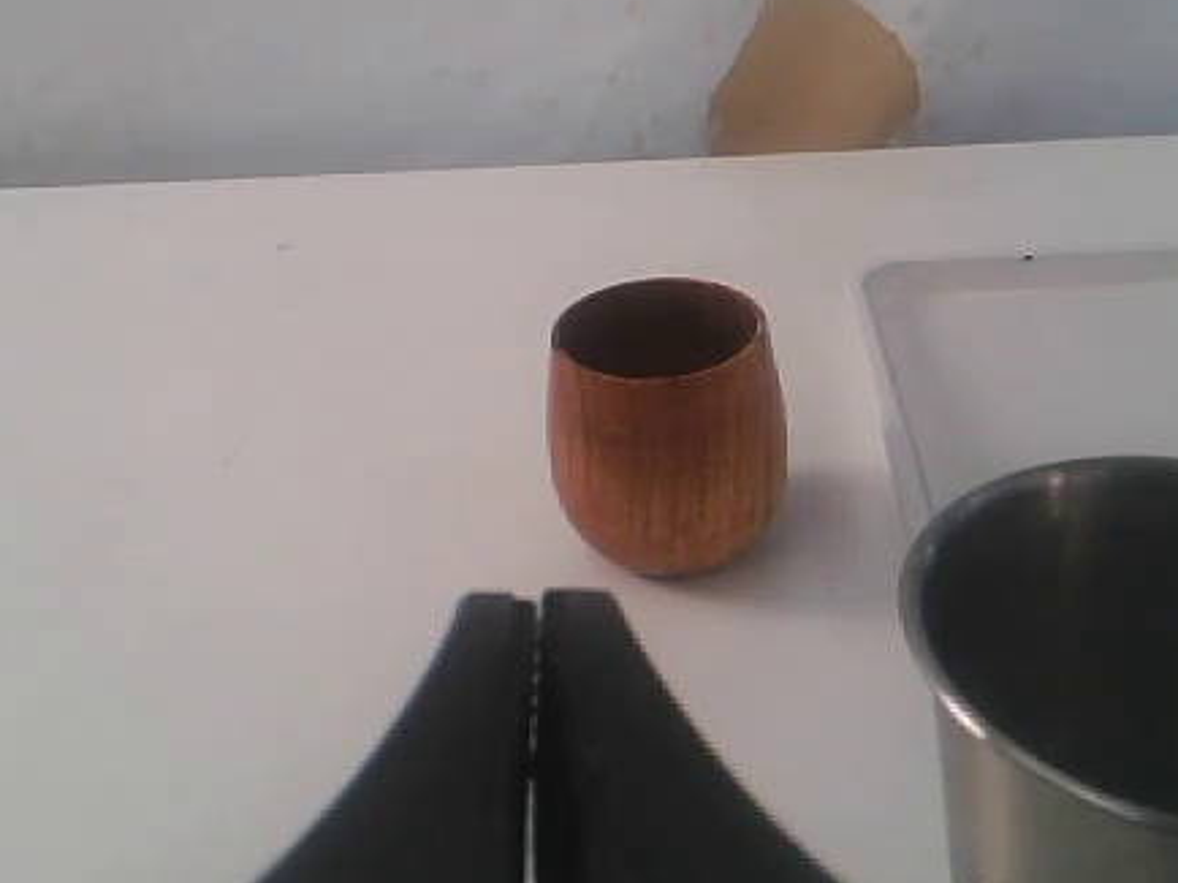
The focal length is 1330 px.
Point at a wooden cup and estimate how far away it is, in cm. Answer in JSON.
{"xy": [663, 395], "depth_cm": 37.9}
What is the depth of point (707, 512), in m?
0.392
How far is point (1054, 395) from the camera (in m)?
0.482
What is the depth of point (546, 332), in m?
0.570
